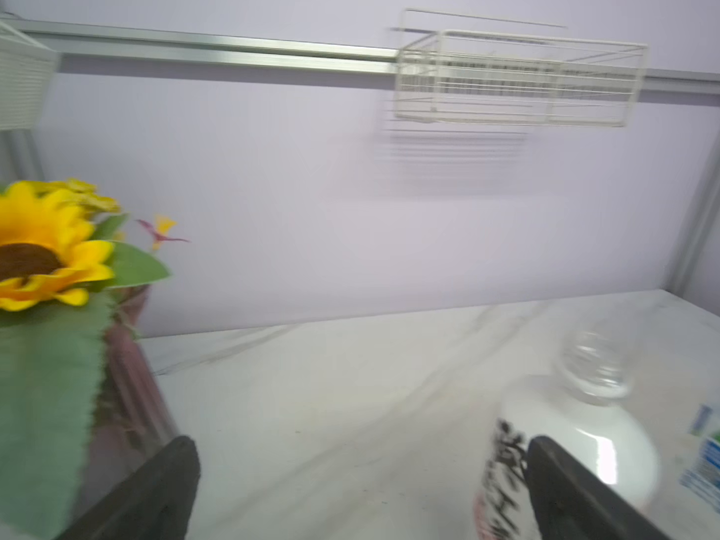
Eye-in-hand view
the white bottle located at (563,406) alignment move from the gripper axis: Right by 9.4 centimetres, down by 3.9 centimetres
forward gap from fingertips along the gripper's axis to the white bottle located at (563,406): 5.1 centimetres
